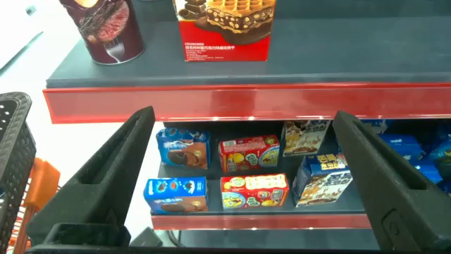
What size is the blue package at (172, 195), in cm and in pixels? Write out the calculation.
Actual size ≈ 13.5 cm
Edge pixels: (144, 196), (206, 195)
Size in pixels = sqrt((206 - 144)^2 + (196 - 195)^2) = 62 px
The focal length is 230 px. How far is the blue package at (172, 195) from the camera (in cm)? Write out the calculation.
Depth = focal length * actual size / size in pixels = 230 * 13.5 / 62 = 50.1 cm
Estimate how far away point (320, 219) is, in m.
0.565
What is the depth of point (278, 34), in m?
0.305
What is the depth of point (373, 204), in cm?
9.4
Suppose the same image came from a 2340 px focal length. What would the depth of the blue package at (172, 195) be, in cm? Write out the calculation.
Depth = focal length * actual size / size in pixels = 2340 * 13.5 / 62 = 509.5 cm
